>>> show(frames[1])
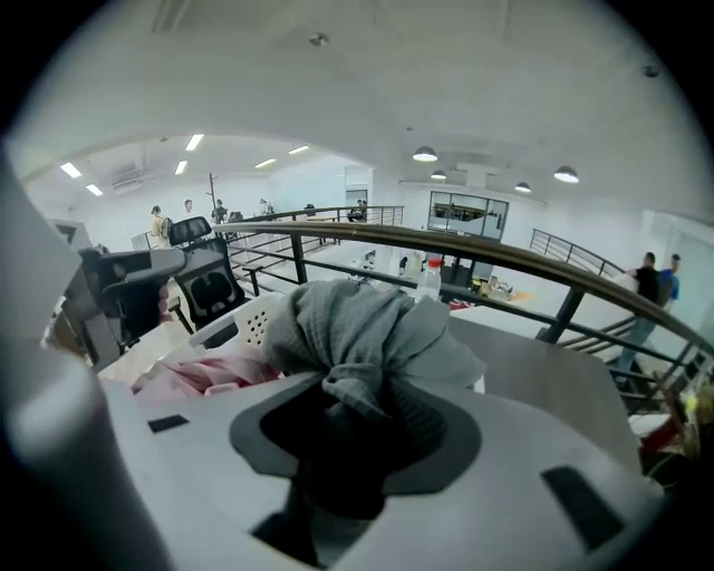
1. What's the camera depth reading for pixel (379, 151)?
3.81m
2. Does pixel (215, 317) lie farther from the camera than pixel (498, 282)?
nope
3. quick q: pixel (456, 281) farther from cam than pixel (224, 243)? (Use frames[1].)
yep
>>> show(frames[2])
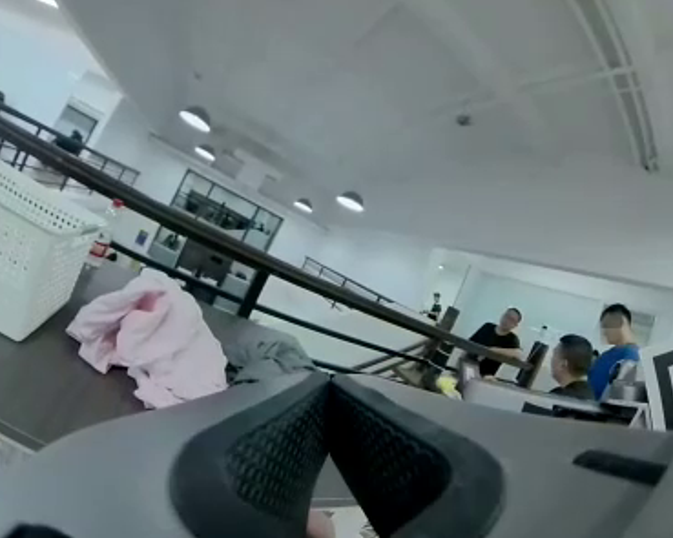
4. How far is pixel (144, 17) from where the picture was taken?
2.34m
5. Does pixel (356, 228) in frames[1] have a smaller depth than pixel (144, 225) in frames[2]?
yep
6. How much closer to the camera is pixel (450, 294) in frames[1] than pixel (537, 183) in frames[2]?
2.63m
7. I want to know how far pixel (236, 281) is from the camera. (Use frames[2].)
8.64m
